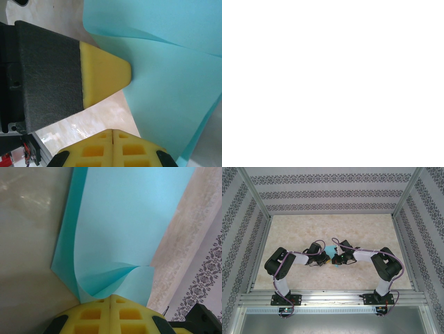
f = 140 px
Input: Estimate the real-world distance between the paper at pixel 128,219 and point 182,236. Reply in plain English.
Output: Somewhere around 6.4 in.
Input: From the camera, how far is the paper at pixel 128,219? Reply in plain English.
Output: The paper at pixel 128,219 sits about 2.9 in away.
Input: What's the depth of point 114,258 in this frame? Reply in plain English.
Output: Maybe 3.2 in.
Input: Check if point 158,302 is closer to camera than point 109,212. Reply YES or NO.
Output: NO
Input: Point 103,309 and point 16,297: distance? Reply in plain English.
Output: That's roughly 1.6 in.
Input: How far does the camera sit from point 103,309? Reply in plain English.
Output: Point 103,309 sits about 2.7 in away.
